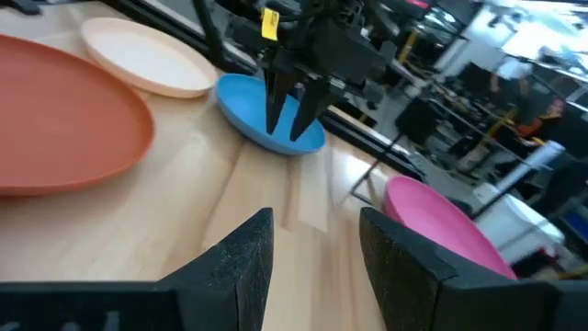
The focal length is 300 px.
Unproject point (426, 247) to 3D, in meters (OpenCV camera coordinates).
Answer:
(0.033, 0.020, 0.074)

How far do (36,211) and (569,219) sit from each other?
4.79 m

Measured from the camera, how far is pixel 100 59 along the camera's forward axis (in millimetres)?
377

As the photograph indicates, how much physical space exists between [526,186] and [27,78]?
478.9 centimetres

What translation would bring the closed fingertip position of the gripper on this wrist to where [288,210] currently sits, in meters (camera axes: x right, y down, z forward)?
(-0.015, 0.034, 0.258)

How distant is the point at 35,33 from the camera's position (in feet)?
1.19

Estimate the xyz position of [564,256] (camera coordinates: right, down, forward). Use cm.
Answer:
(228.6, 75.2, 249.7)

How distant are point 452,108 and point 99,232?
4.44 meters

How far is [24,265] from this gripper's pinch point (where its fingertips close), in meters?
0.20

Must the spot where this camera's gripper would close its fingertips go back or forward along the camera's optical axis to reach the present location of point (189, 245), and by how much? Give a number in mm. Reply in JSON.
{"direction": "forward", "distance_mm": 149}

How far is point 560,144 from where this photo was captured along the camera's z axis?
3512 millimetres

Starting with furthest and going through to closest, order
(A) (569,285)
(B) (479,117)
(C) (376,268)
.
(B) (479,117), (C) (376,268), (A) (569,285)

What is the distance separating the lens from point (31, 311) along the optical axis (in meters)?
0.04

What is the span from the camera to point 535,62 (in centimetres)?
371.9

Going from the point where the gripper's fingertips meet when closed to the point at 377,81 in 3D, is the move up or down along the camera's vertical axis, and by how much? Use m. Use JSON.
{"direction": "up", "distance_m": 0.104}

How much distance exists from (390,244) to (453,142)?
4.30 meters

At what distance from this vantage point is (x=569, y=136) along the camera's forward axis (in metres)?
3.47

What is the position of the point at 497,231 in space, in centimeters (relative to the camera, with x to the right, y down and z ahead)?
(157.8, 49.1, 228.8)

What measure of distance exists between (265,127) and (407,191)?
9.83 inches

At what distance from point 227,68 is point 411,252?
57.3 centimetres

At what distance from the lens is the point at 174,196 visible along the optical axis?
0.946 feet

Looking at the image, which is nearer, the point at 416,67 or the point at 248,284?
the point at 248,284

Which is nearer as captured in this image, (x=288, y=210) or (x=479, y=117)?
(x=288, y=210)

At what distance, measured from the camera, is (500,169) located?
3.83 metres

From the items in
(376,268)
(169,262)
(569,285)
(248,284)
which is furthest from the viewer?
(169,262)

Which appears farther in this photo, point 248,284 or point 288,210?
point 288,210

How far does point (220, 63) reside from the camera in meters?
0.57
